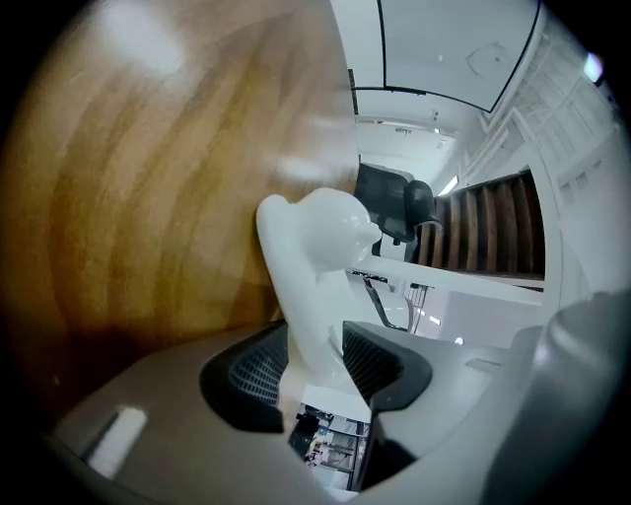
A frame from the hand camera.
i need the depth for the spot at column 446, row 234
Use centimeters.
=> It's about 185.7 centimeters away.
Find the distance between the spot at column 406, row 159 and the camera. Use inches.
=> Around 106.4 inches.
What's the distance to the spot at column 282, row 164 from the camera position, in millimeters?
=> Looks like 83 millimeters.
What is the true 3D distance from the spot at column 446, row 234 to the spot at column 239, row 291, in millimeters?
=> Around 2740 millimeters.
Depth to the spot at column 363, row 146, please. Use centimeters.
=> Looks like 277.2 centimeters.
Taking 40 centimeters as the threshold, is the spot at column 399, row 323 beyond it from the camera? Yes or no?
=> yes
